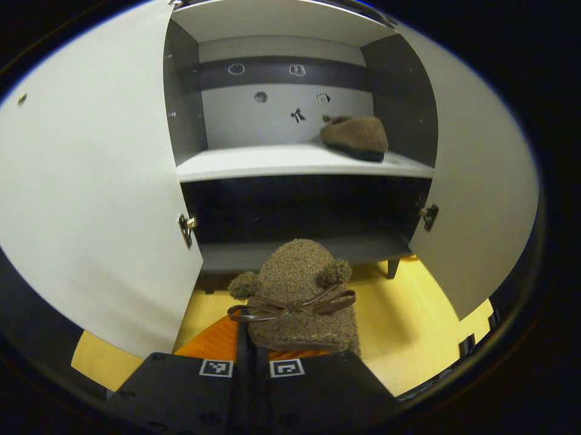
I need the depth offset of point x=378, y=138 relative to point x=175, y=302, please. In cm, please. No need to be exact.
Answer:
6
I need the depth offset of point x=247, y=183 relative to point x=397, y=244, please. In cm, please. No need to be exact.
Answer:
13
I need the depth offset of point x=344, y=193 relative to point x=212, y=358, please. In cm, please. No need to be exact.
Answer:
53
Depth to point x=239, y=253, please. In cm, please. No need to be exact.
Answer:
37
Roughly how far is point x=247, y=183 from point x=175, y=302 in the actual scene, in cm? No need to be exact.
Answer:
41
